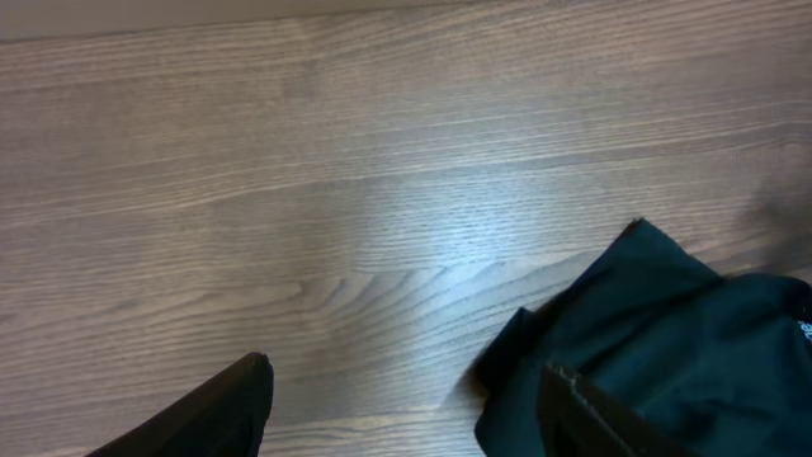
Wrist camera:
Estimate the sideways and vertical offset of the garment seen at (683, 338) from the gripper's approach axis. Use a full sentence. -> Aligning the claw with the garment seen at (683, 338) in the gripper's frame takes 24.2 cm to the right and 17.1 cm down.
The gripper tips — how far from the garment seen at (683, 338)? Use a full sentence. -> The straight-line distance between the gripper tips and the garment seen at (683, 338) is 36.3 cm.
